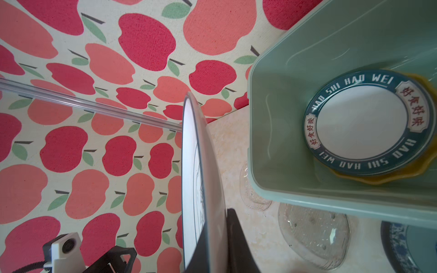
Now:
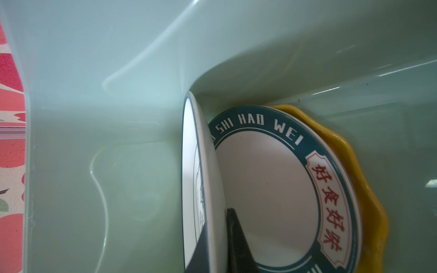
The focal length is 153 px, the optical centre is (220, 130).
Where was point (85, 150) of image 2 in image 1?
[265, 91]
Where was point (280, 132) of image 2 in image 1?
[377, 80]
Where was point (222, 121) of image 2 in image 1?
[333, 85]
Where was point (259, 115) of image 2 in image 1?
[361, 75]
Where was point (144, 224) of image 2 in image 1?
[284, 136]
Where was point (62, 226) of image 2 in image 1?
[260, 118]
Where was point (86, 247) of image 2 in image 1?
[266, 132]
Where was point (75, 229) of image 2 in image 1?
[263, 122]
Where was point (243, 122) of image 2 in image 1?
[348, 83]
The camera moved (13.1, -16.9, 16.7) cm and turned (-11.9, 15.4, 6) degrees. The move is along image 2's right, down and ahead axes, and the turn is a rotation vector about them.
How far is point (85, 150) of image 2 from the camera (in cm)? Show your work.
Same point in image 1: (265, 91)
Lens distortion: small
Without the rotation = (265, 91) rotated by (11.9, -15.4, -6) degrees = (218, 54)
Shift in x = 218 − 85 = 133 px
Pixels from centre = 218 − 220 = -2 px
Depth = (focal length × move right − pixels from centre × move ahead) ÷ shift = (153 × 13.1 − (-2) × 16.7) ÷ 133 = (2004.3 − (-33.4)) ÷ 133 = 2037.7 ÷ 133 = 15.3 cm
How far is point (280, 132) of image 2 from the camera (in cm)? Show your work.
Same point in image 1: (377, 80)
Lens distortion: small
Without the rotation = (377, 80) rotated by (11.9, -15.4, -6) degrees = (313, 43)
Shift in y = 43 − 132 = -89 px
Pixels from centre = 43 − 130 = -87 px
Depth = (focal length × move down − pixels from centre × move ahead) ÷ shift = (153 × (-16.9) − (-87) × 16.7) ÷ (-89) = (-2585.7 − (-1452.9)) ÷ (-89) = -1132.8 ÷ (-89) = 12.7 cm
